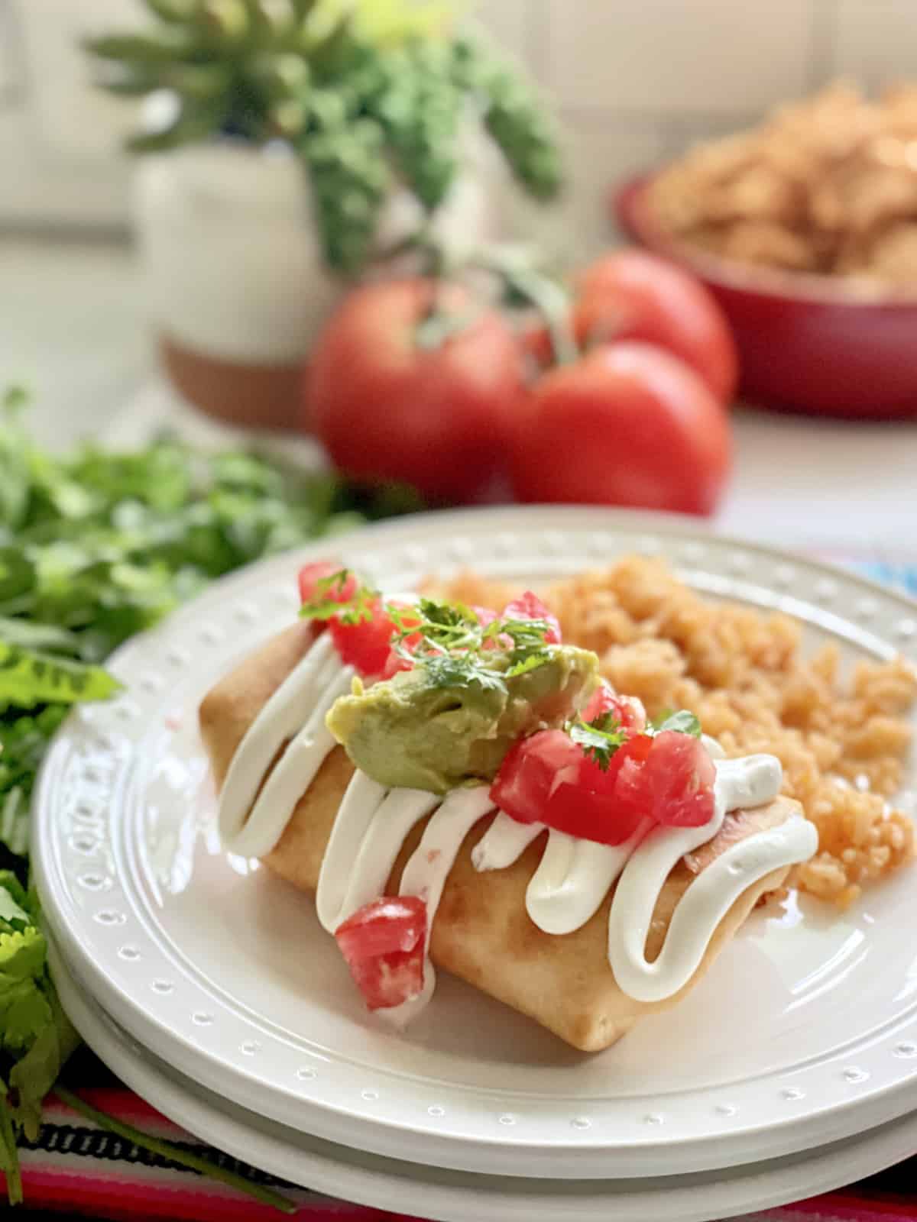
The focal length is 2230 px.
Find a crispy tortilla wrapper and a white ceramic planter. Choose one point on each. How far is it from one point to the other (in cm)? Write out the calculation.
Crispy tortilla wrapper: pixel (489, 897), depth ≈ 46.2 cm
White ceramic planter: pixel (256, 269), depth ≈ 74.1 cm
Offset across the image ≈ 18.8 cm
Depth offset = 74.1 - 46.2 = 27.9 cm
Distance = sqrt(offset across the image^2 + depth offset^2) = sqrt(18.8^2 + 27.9^2) = 33.6 cm
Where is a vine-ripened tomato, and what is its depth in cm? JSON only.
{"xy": [413, 389], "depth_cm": 69.7}
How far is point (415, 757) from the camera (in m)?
0.455
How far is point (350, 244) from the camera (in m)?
0.710
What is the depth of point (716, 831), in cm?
45.5
